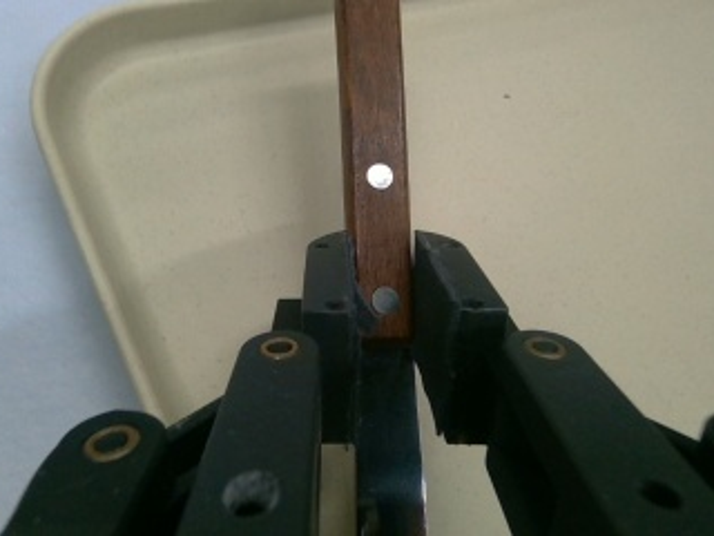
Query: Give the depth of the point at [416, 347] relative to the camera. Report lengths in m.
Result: Looks like 0.093 meters.
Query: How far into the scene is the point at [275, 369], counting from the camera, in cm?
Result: Estimated at 6.8 centimeters.
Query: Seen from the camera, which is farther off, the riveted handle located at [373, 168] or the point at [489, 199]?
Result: I think the point at [489, 199].
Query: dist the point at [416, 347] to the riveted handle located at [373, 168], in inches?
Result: 1.4 inches or so.
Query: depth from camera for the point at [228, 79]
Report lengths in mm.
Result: The camera is 141 millimeters from the point at [228, 79].
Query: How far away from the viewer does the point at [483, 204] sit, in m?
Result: 0.155 meters or so.
